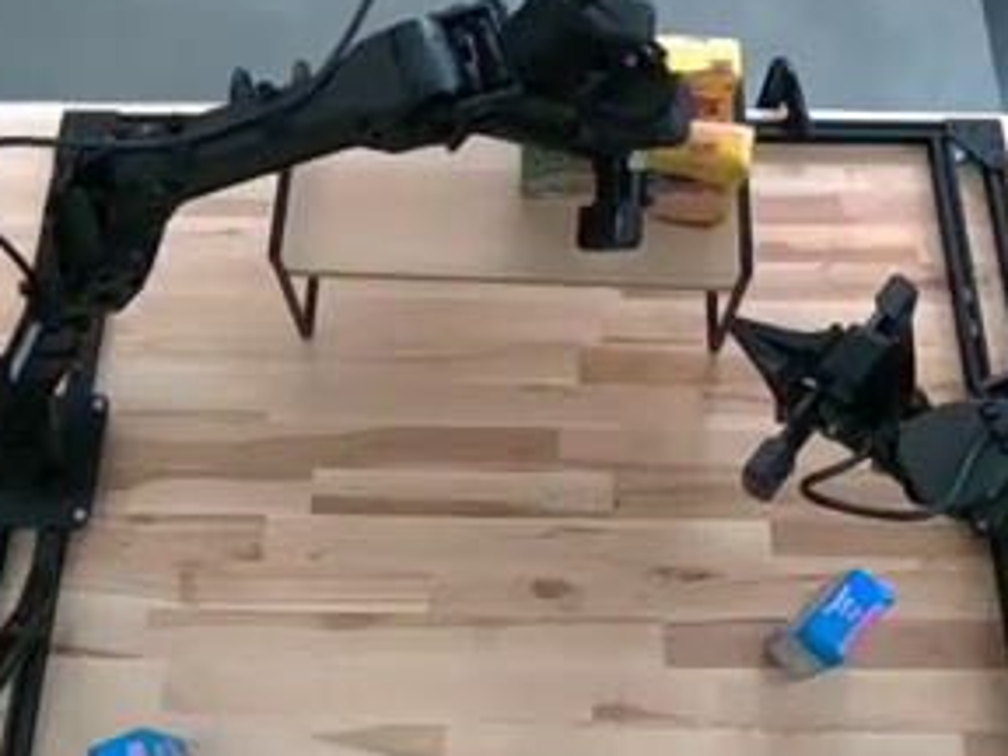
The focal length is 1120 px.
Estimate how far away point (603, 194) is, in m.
0.807
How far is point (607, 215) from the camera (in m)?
0.790
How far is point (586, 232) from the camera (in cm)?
80.6
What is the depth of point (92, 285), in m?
0.724
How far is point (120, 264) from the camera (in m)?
0.716
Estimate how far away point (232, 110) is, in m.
0.699
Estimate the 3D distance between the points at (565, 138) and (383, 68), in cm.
14.1
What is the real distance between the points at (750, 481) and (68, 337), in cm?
49.9
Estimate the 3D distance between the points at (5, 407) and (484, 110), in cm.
47.3
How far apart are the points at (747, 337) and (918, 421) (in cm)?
13.0
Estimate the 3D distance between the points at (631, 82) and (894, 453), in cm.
30.2
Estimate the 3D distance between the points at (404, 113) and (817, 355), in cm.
32.9
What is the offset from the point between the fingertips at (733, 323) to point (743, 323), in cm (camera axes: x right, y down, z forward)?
0.6, 0.0, -0.9
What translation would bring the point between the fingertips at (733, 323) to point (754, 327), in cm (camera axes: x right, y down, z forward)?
1.2, 0.2, -1.3
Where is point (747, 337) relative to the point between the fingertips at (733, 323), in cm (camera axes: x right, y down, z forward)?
0.7, 1.0, -1.5
